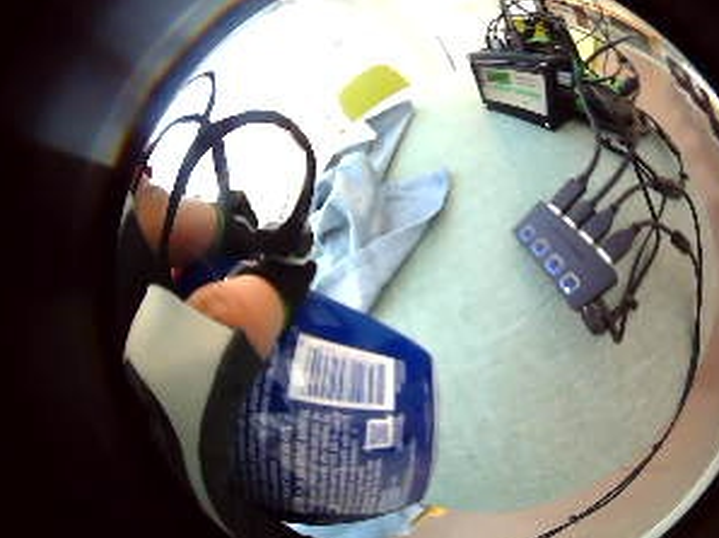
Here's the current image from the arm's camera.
Q1. Which lies at a shorter distance from the camera: point x=488, y=300 or point x=539, y=215?
A1. point x=539, y=215

Q2. Looking at this photo, what's the depth of point x=556, y=220? Roughly is fine.
A2. 86 mm

Q3. So how far away from us is point x=447, y=97 in this picture? Roughly is fine.
A3. 276 mm

Q4. What is the distance between the camera and point x=435, y=269? Roughly is fine.
A4. 189 mm

Q5. Tell me if point x=442, y=338 is beyond 70 mm from the camera.
A5. yes

Q6. What is the distance between the camera and point x=449, y=442? Roughly is fine.
A6. 128 mm

Q7. Distance, point x=435, y=269 to point x=447, y=97? Roughly is fine.
A7. 373 mm

Q8. What's the as-the-crow-flies distance from point x=442, y=338 to point x=449, y=442? Roughly is fine.
A8. 111 mm

